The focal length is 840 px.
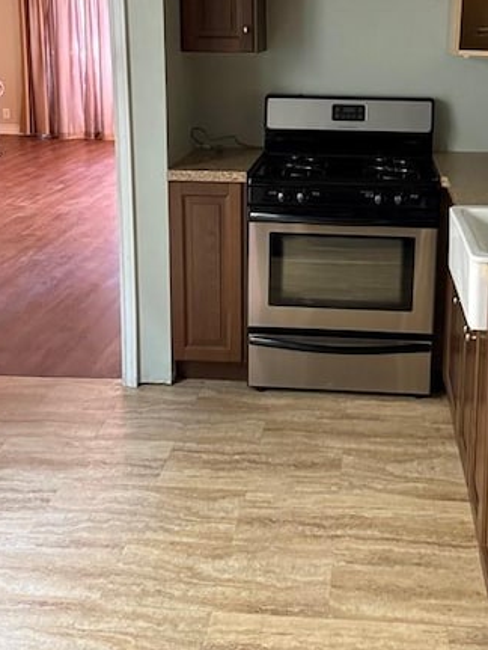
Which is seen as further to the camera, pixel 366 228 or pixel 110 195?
pixel 110 195

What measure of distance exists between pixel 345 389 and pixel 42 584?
4.83 ft

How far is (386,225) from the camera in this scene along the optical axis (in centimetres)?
325

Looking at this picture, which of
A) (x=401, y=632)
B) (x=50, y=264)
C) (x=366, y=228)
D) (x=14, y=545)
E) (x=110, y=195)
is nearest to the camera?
(x=401, y=632)

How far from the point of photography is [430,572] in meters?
2.49

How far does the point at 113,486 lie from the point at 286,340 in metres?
0.92

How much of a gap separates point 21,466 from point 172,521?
659 mm

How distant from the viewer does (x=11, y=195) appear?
7.02m

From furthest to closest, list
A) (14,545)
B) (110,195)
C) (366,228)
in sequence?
(110,195)
(366,228)
(14,545)

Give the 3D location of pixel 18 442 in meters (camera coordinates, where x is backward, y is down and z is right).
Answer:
(-3.28, 0.42, -0.82)

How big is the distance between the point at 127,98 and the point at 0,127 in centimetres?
701

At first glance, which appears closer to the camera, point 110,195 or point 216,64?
point 216,64

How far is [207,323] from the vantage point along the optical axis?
3.57 metres

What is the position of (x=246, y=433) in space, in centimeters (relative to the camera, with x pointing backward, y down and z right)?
(-329, 40, 1)

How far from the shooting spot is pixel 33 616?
2395mm

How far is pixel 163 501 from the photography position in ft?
9.43

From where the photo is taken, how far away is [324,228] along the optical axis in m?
3.29

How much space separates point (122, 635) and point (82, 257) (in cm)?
339

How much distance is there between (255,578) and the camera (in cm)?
250

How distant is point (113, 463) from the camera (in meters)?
3.11

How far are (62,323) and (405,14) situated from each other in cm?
226

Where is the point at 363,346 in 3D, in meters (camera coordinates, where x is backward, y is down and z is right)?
(-3.43, 0.08, 0.49)

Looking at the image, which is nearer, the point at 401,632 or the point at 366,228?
the point at 401,632
